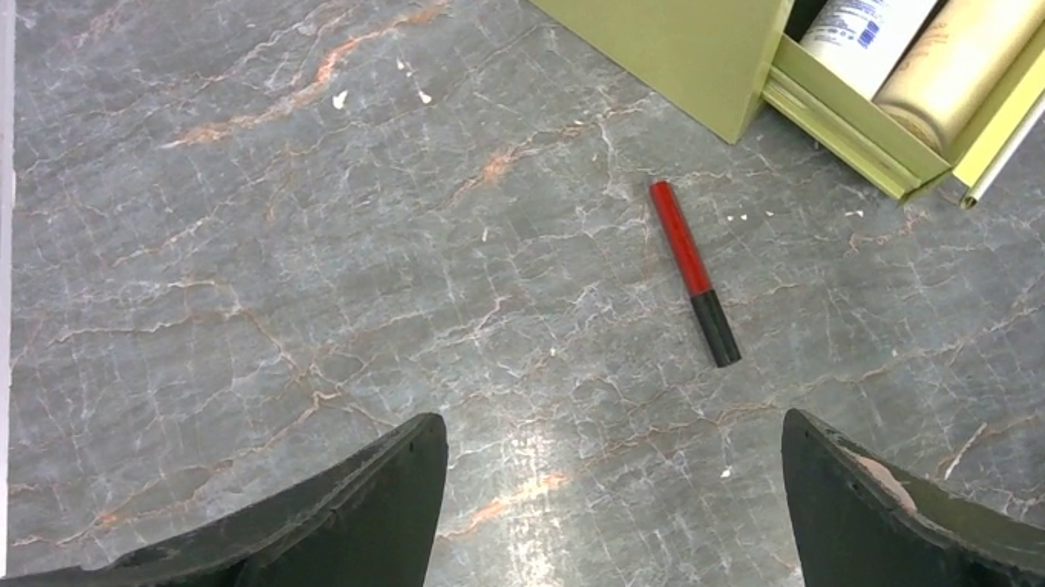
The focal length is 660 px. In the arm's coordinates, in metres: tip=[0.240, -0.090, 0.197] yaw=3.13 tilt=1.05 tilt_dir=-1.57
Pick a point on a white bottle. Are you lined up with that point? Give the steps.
White bottle: pixel (874, 14)
Spot straight below the gripper: (627, 445)
Offset right in the image ≈ 0.114 m
Offset up in the image ≈ 0.188 m
Image right, in the arm's axes = (cos(yaw), sin(yaw)) = (cos(3.13), sin(3.13)) = (-1.000, 0.012)
Image up, in the arm's axes = (-sin(yaw), cos(yaw)) = (-0.012, -1.000)
Move = offset right * image right + offset up * image up = 0.114 * (-1.000, 0.012) + 0.188 * (-0.012, -1.000) = (-0.116, -0.187) m
Goal = tip + move = (0.240, -0.090) + (-0.116, -0.187) = (0.124, -0.277) m
Length of the move = sqrt((-0.116)^2 + (-0.187)^2) = 0.220 m
Lined up (within 0.02 m)? 0.220 >= 0.02, so no
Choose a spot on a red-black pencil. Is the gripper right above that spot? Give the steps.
Red-black pencil: pixel (720, 339)
Spot straight below the gripper: (627, 445)
Offset right in the image ≈ 0.046 m
Offset up in the image ≈ 0.051 m
Image right, in the arm's axes = (cos(yaw), sin(yaw)) = (cos(3.13), sin(3.13)) = (-1.000, 0.012)
Image up, in the arm's axes = (-sin(yaw), cos(yaw)) = (-0.012, -1.000)
Move = offset right * image right + offset up * image up = 0.046 * (-1.000, 0.012) + 0.051 * (-0.012, -1.000) = (-0.047, -0.050) m
Goal = tip + move = (0.240, -0.090) + (-0.047, -0.050) = (0.193, -0.140) m
Length of the move = sqrt((-0.047)^2 + (-0.050)^2) = 0.069 m
Lined up (within 0.02 m)? 0.069 >= 0.02, so no
